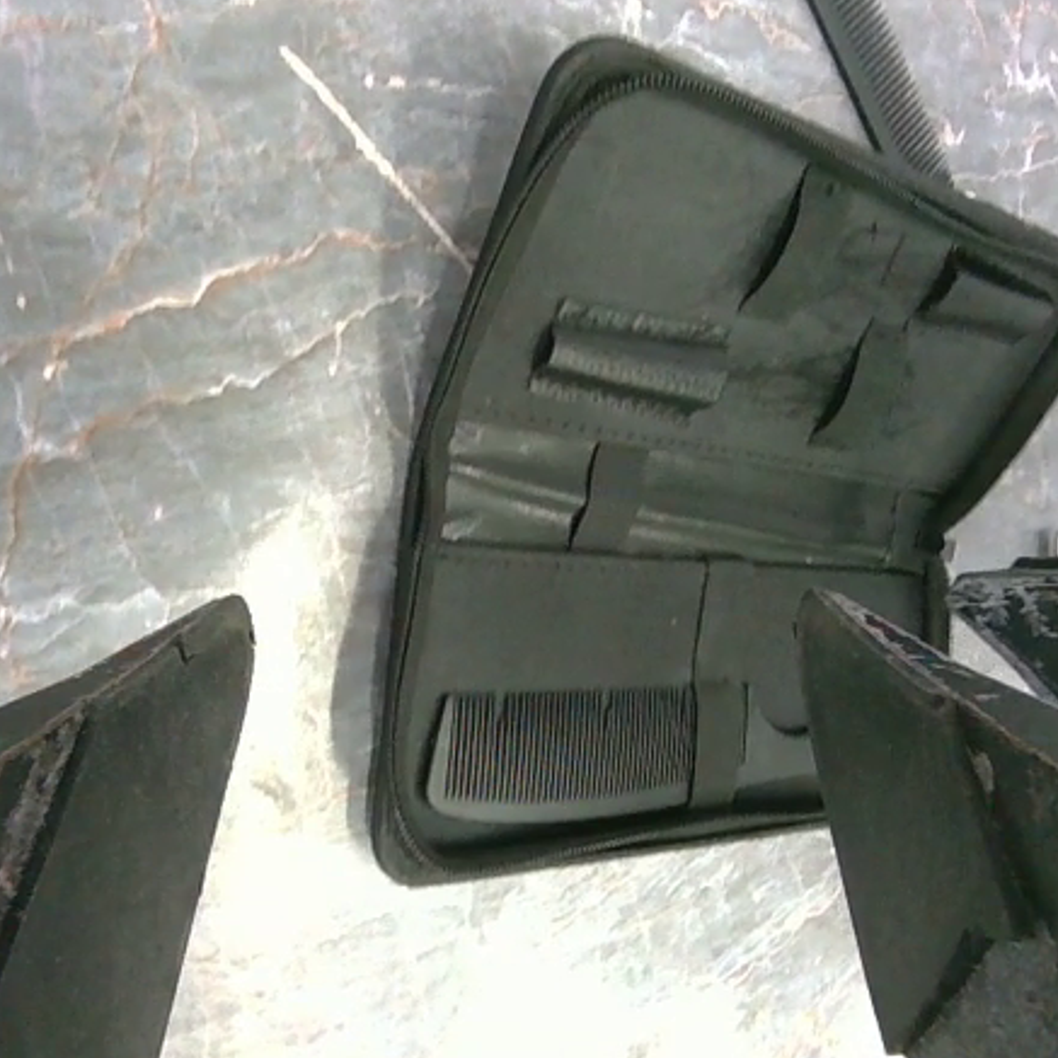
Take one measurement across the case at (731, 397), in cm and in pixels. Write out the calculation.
Physical span ~ 20.7 cm
Endpoints: (521, 867), (847, 141)
Span in pixels = sqrt((847 - 521)**2 + (867 - 141)**2) = 796 px
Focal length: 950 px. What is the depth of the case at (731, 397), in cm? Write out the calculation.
Distance from the camera = focal length * physical span / span in pixels = 950 * 20.7 / 796 = 24.7 cm
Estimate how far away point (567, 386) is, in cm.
24.5
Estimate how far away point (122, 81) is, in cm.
19.4
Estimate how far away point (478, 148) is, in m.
0.239
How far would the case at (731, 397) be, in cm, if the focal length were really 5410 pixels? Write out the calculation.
Distance from the camera = focal length * physical span / span in pixels = 5410 * 20.7 / 796 = 140.7 cm
